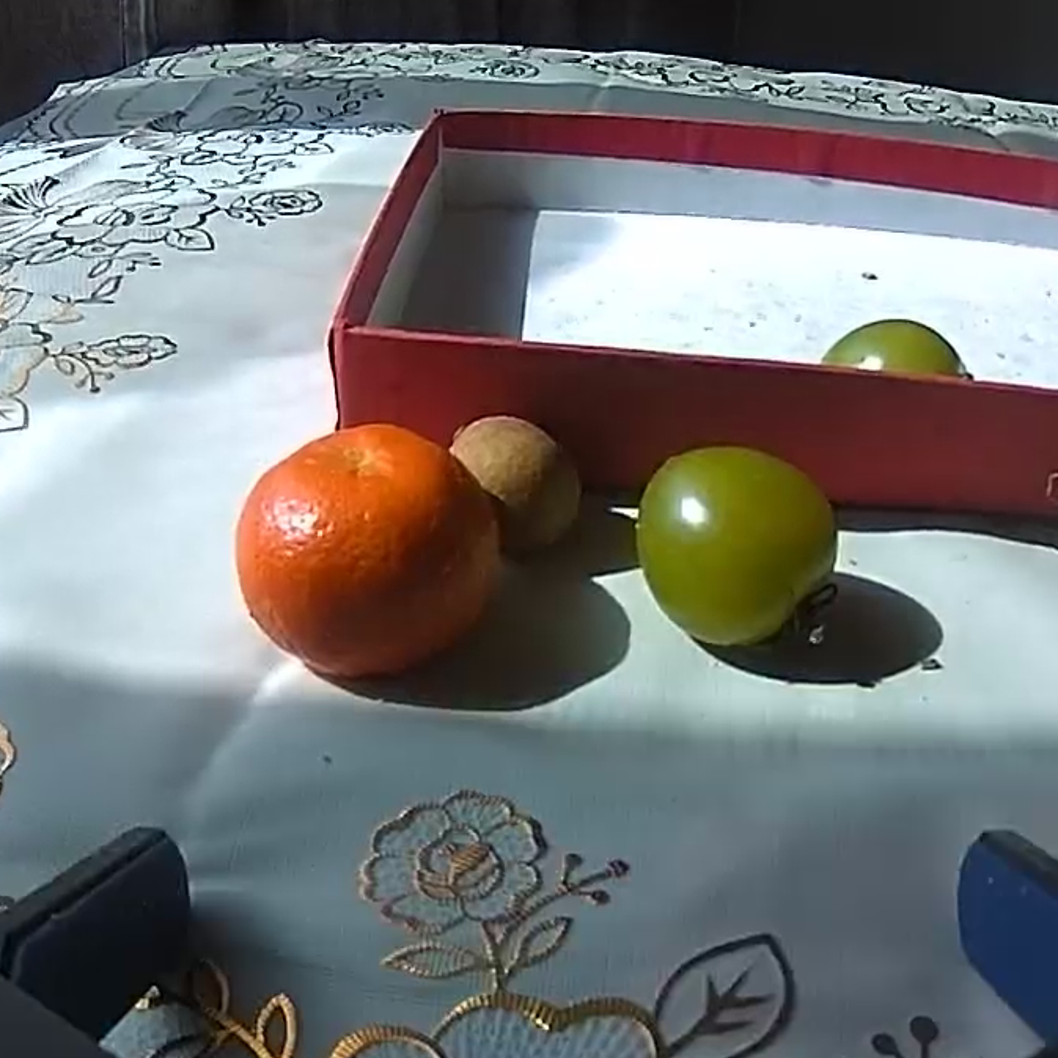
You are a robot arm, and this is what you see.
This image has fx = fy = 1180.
<question>Is the green tomato located at x=741, y=538 wider than a width of 1.4 cm? Yes or no?</question>
<answer>yes</answer>
<question>Considering the location of the orange located at x=365, y=538, what displacement along the camera's left/right, up/down and forward/back would the small brown fruit located at x=513, y=461 need to reach it? Round it.</question>
<answer>left by 2 cm / down by 1 cm / back by 4 cm</answer>
<question>With the gripper camera fixed, should the green tomato located at x=741, y=538 be shifted right or left to centre it horizontally?</question>
<answer>left</answer>
<question>Is the orange located at x=365, y=538 narrow enough for fingers limited to a 5.2 cm opening? Yes or no?</question>
<answer>yes</answer>
